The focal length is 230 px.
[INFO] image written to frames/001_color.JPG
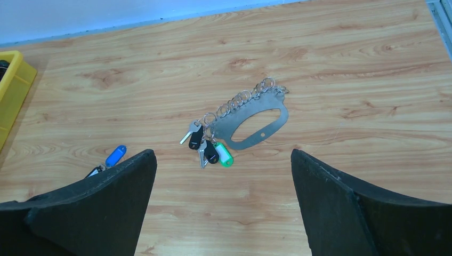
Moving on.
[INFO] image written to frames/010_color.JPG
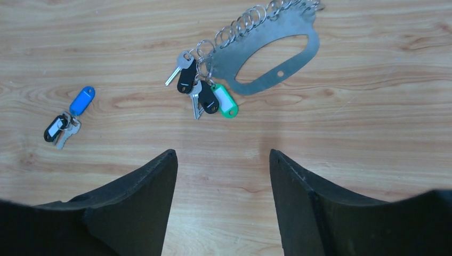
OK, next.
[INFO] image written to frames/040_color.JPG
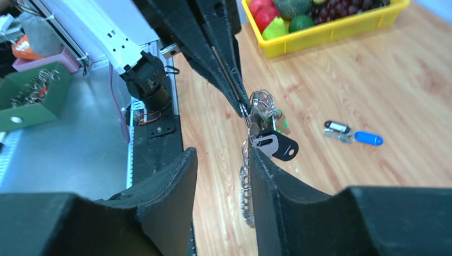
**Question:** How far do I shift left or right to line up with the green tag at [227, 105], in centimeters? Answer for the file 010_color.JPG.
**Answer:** Right 1.1 cm

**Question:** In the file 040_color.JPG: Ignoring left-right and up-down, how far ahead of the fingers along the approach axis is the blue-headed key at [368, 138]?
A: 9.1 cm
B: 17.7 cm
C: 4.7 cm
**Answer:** B

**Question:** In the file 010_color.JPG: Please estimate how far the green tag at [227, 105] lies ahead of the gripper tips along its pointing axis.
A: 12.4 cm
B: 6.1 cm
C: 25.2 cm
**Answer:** A

